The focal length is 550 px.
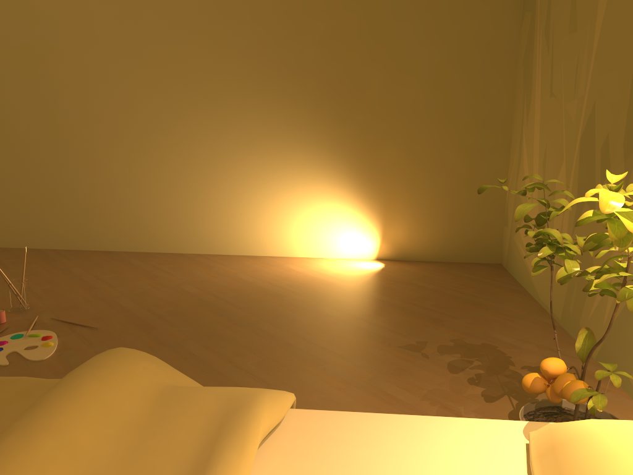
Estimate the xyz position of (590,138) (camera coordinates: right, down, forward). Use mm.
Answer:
(1221, -442, 2442)

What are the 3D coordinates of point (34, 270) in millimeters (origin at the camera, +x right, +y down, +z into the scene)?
(-1840, 216, 3575)

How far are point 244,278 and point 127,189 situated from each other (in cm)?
125

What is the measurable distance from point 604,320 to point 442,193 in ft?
5.69

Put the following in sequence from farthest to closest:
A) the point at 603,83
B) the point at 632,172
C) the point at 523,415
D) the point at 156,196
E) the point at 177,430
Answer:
the point at 156,196
the point at 603,83
the point at 632,172
the point at 523,415
the point at 177,430

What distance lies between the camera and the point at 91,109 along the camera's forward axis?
3909 millimetres

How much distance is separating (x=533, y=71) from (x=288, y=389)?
2449 millimetres

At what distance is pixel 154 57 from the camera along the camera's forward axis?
380 centimetres

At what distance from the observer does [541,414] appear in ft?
4.70

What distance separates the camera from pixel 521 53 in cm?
355

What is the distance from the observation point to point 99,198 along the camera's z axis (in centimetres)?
404

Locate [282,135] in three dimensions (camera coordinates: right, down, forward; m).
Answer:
(-0.24, -0.72, 3.84)

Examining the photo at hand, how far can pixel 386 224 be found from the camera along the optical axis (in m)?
3.91

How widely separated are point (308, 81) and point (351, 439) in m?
3.07

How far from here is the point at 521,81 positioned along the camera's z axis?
353cm

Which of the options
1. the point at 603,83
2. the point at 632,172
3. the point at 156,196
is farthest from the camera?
the point at 156,196

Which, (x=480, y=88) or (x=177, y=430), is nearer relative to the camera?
(x=177, y=430)

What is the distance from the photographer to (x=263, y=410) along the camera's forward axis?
1.02m

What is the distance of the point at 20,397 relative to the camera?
1115mm

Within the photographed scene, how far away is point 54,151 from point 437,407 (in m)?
3.35

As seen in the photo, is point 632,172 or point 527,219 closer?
point 527,219

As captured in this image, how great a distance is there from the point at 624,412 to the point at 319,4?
296cm

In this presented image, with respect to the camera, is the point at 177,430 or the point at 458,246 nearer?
the point at 177,430
